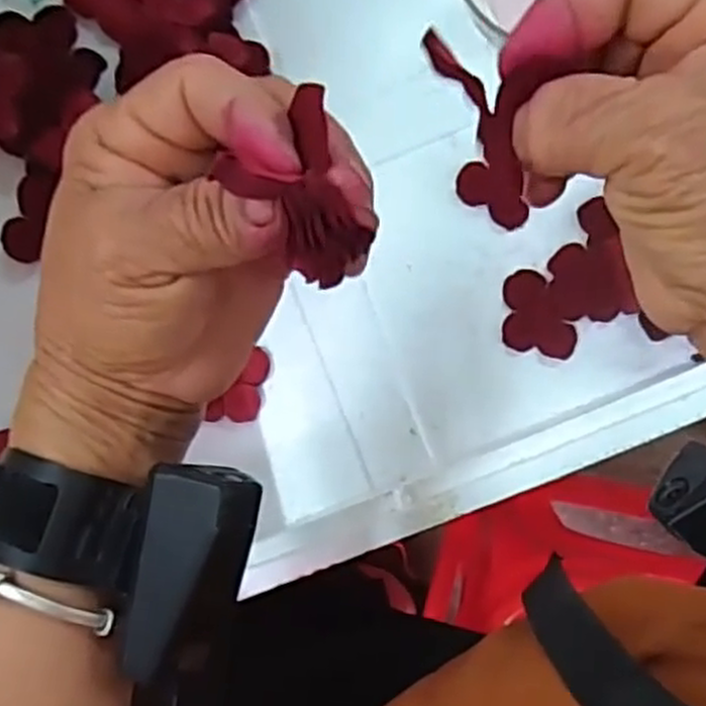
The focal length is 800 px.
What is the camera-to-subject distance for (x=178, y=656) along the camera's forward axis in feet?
0.818

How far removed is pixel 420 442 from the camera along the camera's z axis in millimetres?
479

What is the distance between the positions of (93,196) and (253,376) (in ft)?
0.836

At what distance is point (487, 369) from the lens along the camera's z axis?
48.0 centimetres

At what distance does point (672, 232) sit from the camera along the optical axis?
20.3 centimetres

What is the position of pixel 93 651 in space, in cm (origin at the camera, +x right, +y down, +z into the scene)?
(-8.3, 9.9, 25.7)

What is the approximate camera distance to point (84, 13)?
0.536 meters

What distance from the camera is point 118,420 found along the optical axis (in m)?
0.268

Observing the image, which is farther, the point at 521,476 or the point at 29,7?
the point at 29,7

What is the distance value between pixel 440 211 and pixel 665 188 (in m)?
0.302

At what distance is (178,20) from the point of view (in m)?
0.512

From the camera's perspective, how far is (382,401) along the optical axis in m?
0.486

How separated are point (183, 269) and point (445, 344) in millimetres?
267

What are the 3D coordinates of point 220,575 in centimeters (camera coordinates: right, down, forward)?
(-4.1, 7.2, 25.2)

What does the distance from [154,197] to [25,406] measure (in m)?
0.083

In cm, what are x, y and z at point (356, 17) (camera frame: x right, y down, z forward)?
(0.6, -19.5, 52.7)

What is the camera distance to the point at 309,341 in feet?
1.632

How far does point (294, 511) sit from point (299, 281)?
13.9 centimetres

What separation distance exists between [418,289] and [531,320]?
71mm
